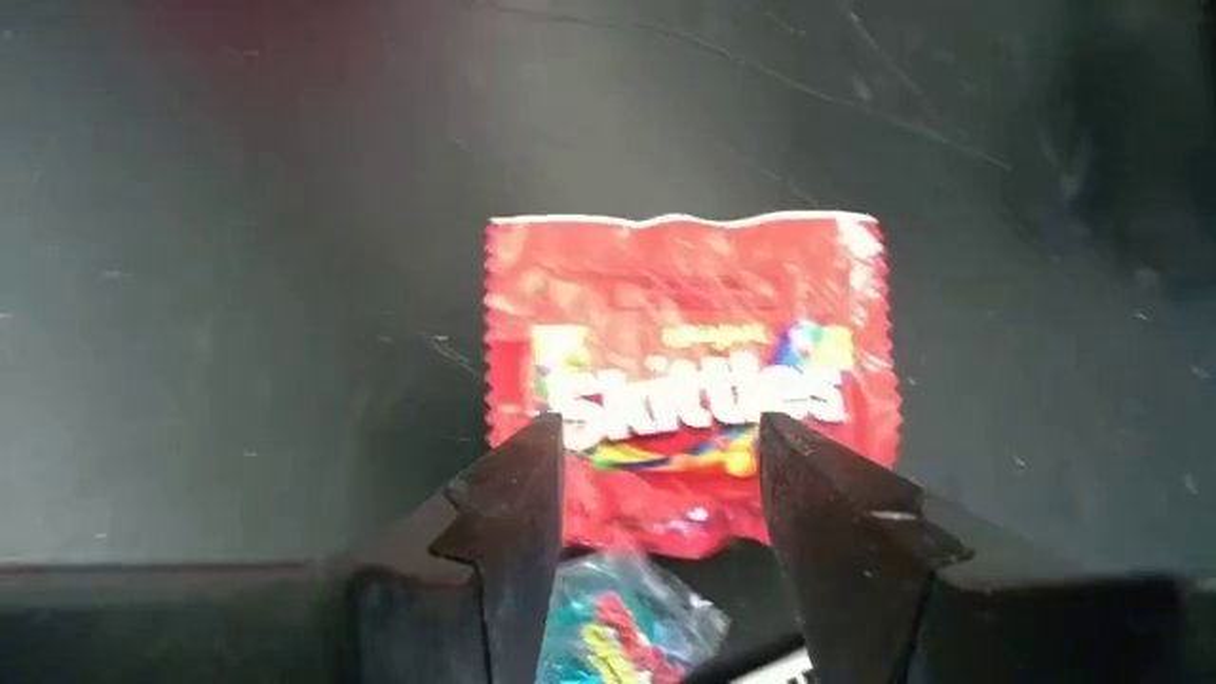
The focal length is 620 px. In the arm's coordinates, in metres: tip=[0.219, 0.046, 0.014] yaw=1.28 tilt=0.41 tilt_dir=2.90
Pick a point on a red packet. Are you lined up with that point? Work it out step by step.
Red packet: pixel (656, 447)
Where the gripper would land: (662, 434)
Error right in the image ≈ 0.000 m
Error up in the image ≈ -0.003 m
Image right, in the arm's axes = (cos(yaw), sin(yaw)) = (cos(1.28), sin(1.28)) = (0.287, 0.958)
Image up, in the arm's axes = (-sin(yaw), cos(yaw)) = (-0.958, 0.287)
Move = error right * image right + error up * image up = 0.000 * (0.287, 0.958) + (-0.003) * (-0.958, 0.287) = (0.003, -0.001) m
Goal = tip + move = (0.219, 0.046) + (0.003, -0.001) = (0.222, 0.045) m
Distance to move = sqrt(0.003^2 + (-0.001)^2) = 0.003 m
Lined up (within 0.02 m)? 0.003 < 0.02, so yes
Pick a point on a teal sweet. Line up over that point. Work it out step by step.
Teal sweet: pixel (616, 627)
Where the gripper would land: (662, 434)
Error right in the image ≈ -0.009 m
Error up in the image ≈ -0.040 m
Image right, in the arm's axes = (cos(yaw), sin(yaw)) = (cos(1.28), sin(1.28)) = (0.287, 0.958)
Image up, in the arm's axes = (-sin(yaw), cos(yaw)) = (-0.958, 0.287)
Move = error right * image right + error up * image up = -0.009 * (0.287, 0.958) + (-0.040) * (-0.958, 0.287) = (0.036, -0.020) m
Goal = tip + move = (0.219, 0.046) + (0.036, -0.020) = (0.255, 0.026) m
Distance to move = sqrt(0.036^2 + (-0.020)^2) = 0.041 m
Lined up already (within 0.02 m)? 0.041 >= 0.02, so no
